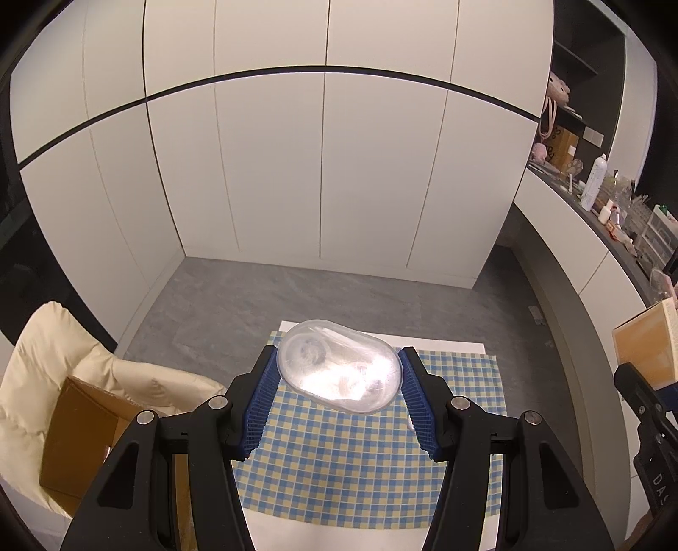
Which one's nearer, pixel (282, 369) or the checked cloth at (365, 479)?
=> Pixel (282, 369).
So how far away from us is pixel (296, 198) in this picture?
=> 115.8cm.
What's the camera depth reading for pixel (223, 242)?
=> 138.8cm.
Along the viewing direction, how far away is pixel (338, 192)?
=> 111.2cm.
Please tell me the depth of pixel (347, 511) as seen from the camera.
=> 34.6cm.
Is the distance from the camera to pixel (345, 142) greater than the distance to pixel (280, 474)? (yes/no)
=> Yes.
